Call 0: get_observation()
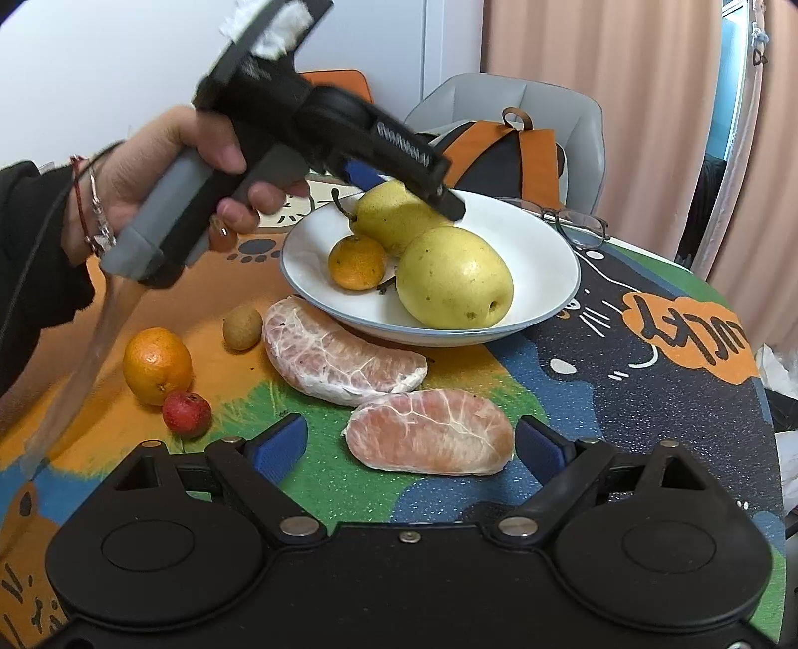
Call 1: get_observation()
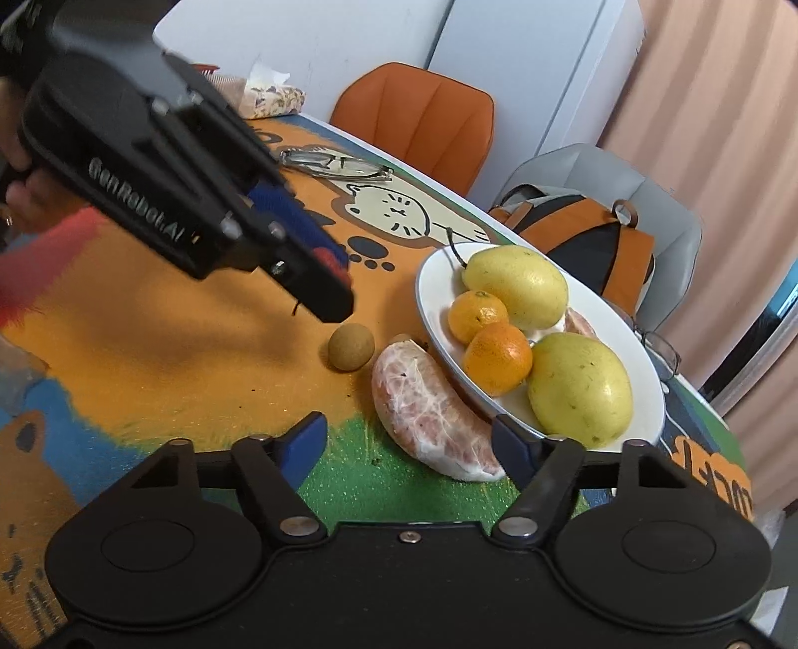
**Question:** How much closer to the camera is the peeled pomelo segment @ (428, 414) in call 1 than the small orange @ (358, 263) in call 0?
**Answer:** 2.4 in.

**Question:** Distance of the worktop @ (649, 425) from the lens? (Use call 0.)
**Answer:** 7.1 in.

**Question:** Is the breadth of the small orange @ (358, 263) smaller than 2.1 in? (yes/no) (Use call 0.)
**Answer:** Yes.

